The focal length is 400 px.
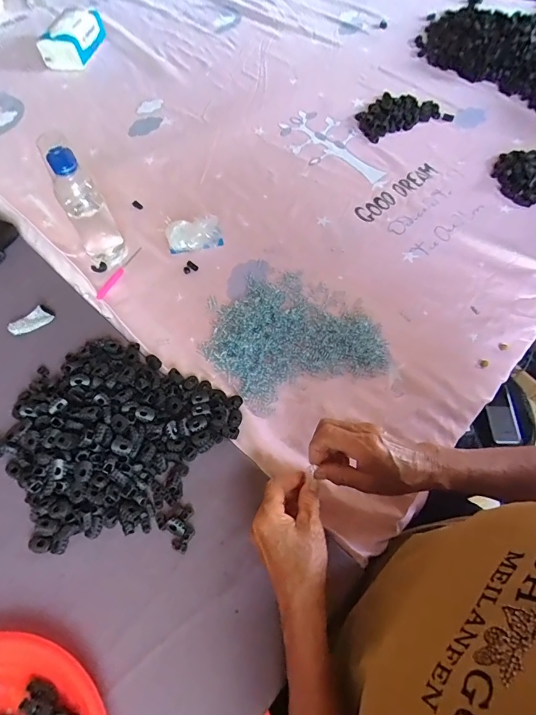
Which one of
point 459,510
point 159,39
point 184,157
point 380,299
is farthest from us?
point 159,39

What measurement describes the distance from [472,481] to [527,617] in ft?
0.63

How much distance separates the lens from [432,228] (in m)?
0.66

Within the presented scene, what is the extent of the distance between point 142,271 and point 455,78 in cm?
80.2

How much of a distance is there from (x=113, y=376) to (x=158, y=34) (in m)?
1.01

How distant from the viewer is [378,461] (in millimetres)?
379

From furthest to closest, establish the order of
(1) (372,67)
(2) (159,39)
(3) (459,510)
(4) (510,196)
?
(2) (159,39), (1) (372,67), (4) (510,196), (3) (459,510)

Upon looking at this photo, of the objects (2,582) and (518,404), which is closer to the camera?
(2,582)

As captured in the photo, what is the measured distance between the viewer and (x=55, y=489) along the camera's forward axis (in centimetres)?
42.5

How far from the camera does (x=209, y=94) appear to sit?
2.834 feet

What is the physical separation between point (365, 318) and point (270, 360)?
0.501 ft

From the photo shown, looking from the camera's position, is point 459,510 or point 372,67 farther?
point 372,67

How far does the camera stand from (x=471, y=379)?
20.90 inches

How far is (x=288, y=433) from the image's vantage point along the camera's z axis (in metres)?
0.49

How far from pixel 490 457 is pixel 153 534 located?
0.36 metres

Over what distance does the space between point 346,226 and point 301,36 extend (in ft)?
1.89

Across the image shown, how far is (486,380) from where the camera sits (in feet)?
1.74

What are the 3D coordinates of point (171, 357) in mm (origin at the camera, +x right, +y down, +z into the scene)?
(-131, 0, 542)

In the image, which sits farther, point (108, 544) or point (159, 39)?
point (159, 39)

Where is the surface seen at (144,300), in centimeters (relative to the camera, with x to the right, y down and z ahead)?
(-18.0, -8.4, 58.6)

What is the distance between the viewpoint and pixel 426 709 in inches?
8.76

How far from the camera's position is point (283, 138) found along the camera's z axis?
796 millimetres

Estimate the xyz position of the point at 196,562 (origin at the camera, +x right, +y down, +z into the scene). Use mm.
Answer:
(-74, 213, 414)
